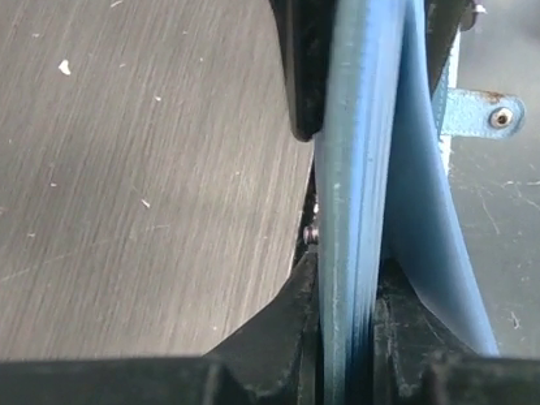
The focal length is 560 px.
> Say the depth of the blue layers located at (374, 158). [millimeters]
91 millimeters
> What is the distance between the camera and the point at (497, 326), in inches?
19.4 inches
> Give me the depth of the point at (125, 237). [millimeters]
392 millimeters
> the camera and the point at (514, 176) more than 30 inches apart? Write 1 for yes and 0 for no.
0
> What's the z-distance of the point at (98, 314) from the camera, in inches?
14.7 inches
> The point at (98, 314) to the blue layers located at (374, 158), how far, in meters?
0.319 meters
